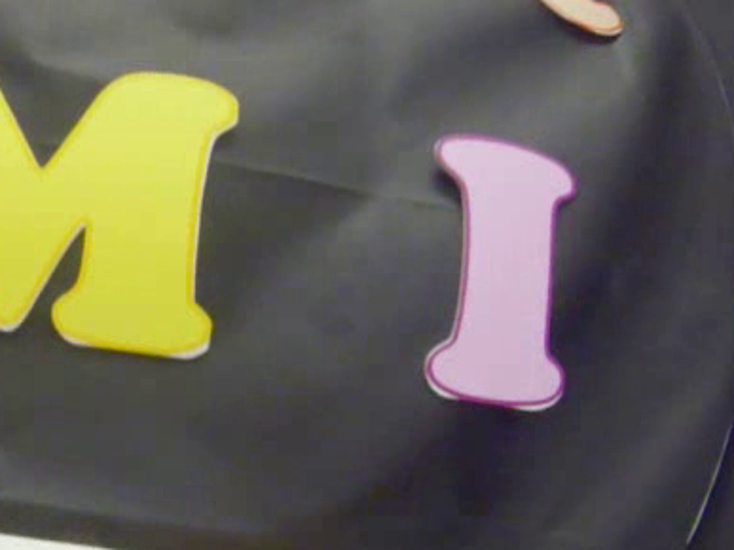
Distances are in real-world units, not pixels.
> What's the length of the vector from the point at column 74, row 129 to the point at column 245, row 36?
8.3 inches
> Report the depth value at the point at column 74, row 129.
19.3 inches
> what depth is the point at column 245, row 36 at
22.5 inches
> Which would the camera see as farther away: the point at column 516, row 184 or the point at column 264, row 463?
the point at column 516, row 184
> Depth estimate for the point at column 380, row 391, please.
22.4 inches
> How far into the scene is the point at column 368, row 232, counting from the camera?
22.9 inches
